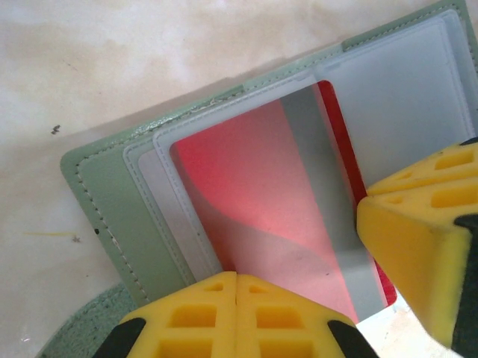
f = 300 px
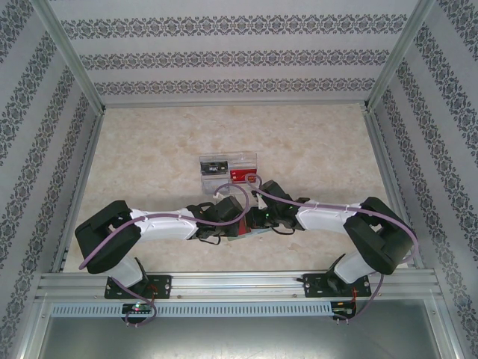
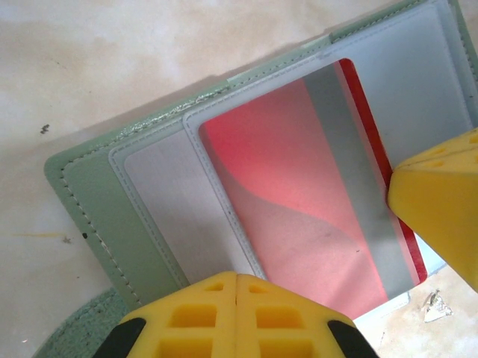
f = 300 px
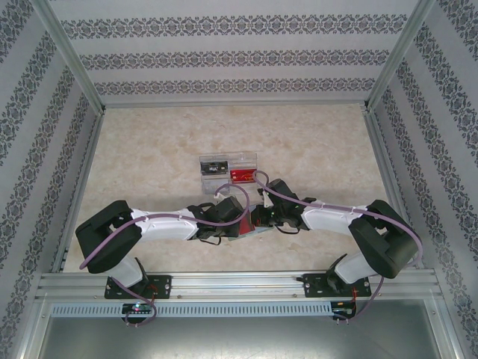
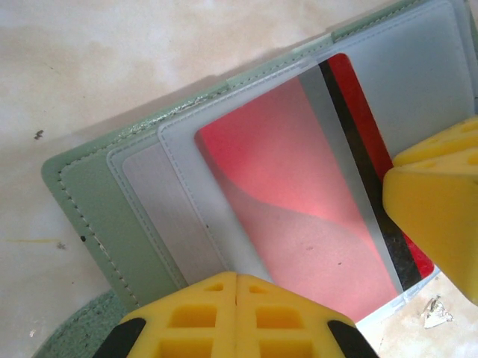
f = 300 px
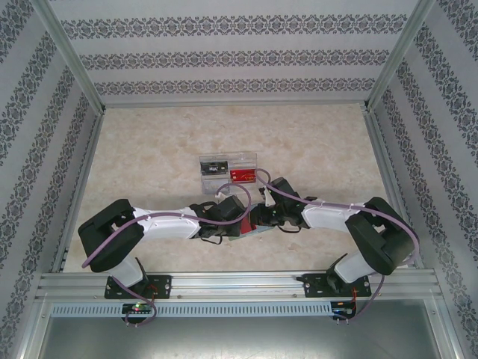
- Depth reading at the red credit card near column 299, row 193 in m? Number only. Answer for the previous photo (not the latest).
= 0.097
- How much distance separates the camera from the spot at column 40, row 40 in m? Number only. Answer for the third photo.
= 0.079
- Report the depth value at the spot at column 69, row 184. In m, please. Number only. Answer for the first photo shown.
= 0.081
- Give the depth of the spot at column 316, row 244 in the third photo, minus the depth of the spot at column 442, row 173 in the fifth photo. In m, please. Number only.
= 0.028
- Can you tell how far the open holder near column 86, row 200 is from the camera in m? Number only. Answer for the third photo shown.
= 0.083
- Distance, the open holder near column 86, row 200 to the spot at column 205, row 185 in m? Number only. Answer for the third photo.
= 0.034
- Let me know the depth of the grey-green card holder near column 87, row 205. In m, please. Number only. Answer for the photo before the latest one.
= 0.082
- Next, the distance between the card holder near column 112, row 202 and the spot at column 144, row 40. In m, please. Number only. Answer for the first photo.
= 0.049
